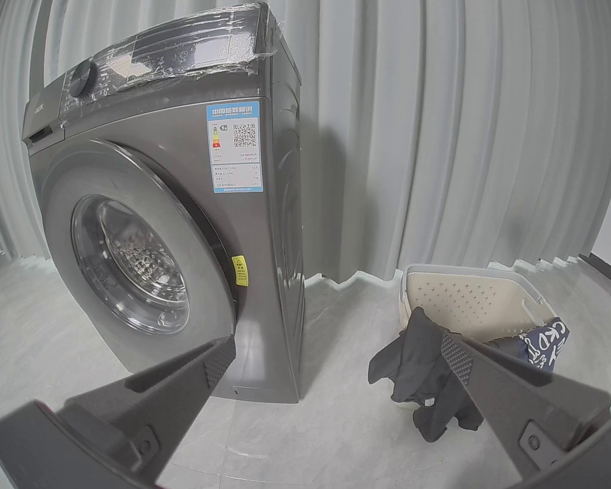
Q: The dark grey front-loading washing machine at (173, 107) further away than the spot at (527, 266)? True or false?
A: false
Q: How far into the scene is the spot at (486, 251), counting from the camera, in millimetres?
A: About 929 millimetres from the camera.
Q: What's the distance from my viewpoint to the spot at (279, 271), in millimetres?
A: I'd say 351 millimetres.
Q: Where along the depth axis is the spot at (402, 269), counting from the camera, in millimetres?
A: Depth: 1055 millimetres.
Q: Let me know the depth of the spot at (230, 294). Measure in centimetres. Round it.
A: Maybe 30 centimetres.
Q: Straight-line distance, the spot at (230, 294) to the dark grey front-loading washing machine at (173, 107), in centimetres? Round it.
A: Around 26 centimetres, point to point.
